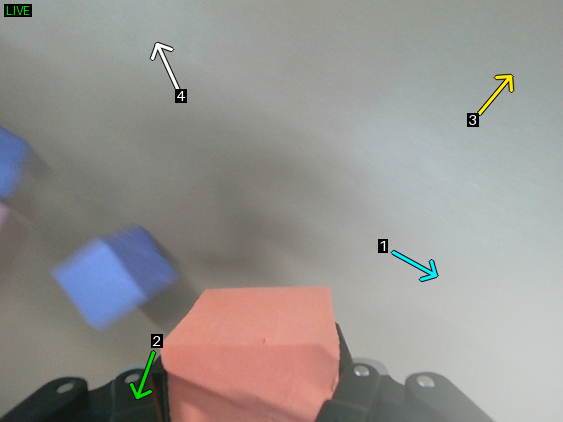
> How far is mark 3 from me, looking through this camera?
25.8 centimeters
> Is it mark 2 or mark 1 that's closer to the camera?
mark 2
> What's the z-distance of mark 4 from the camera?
29.7 centimeters
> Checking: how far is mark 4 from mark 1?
31.5 centimeters
